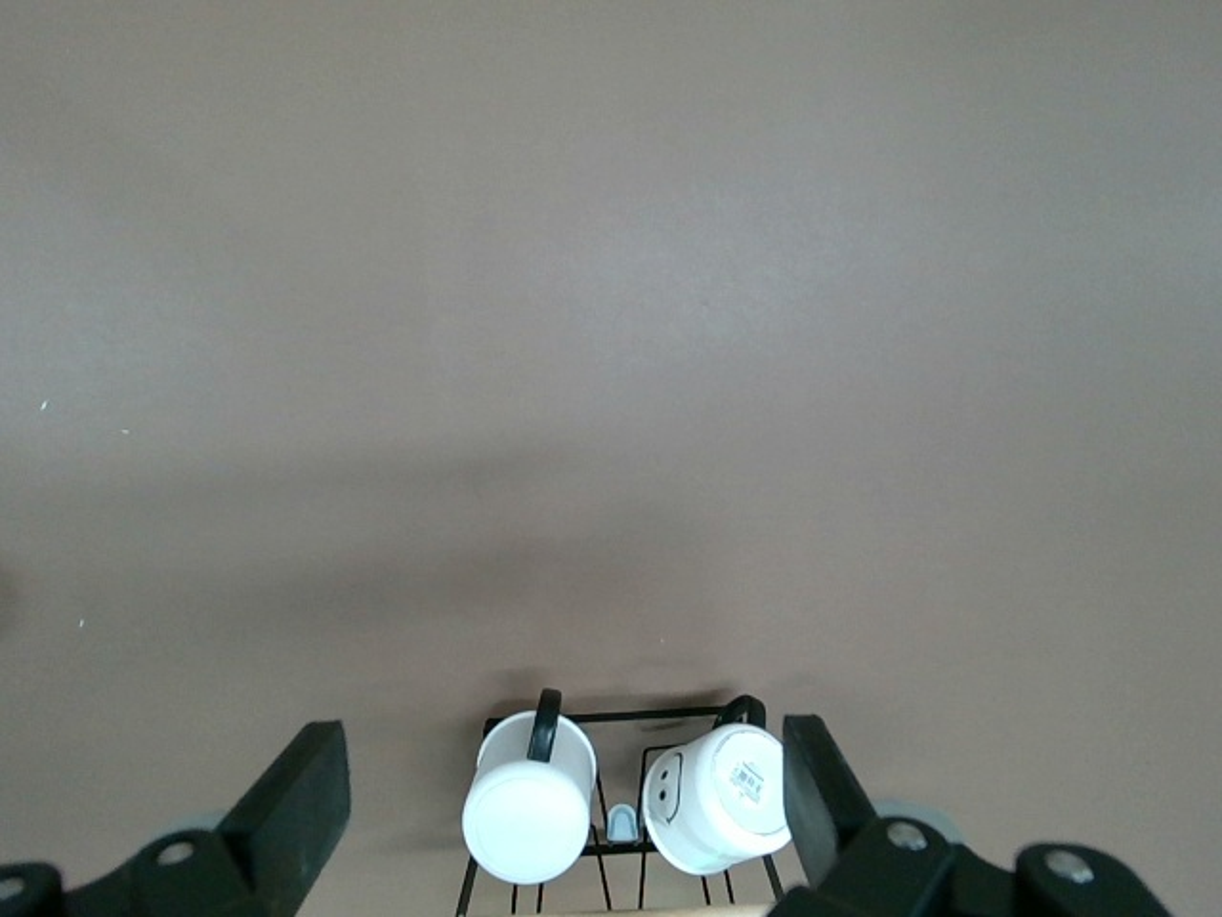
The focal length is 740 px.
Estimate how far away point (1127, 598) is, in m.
0.65
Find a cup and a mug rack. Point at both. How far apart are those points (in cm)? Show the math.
Cup: at (527, 801), depth ≈ 49.4 cm
Mug rack: at (745, 707), depth ≈ 57.4 cm
Difference across the image ≈ 16.4 cm
Depth difference = 57.4 - 49.4 = 8.0 cm
Distance = √(difference across the image² + depth difference²) = √(16.4² + 8.0²) = 18.2 cm
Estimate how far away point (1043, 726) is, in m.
0.66
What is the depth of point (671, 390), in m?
0.61
